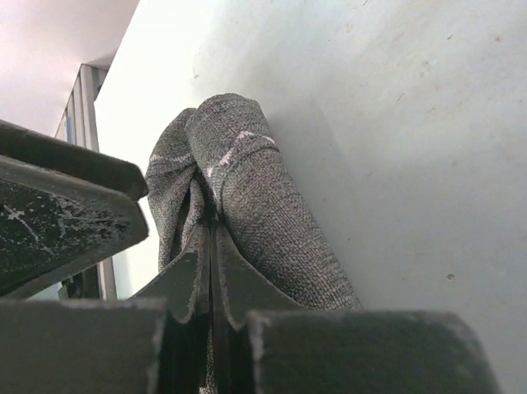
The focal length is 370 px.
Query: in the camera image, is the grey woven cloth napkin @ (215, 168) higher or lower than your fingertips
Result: Higher.
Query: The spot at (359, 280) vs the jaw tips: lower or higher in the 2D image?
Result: Lower.
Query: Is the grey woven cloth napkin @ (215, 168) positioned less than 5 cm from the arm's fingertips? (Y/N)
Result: Y.
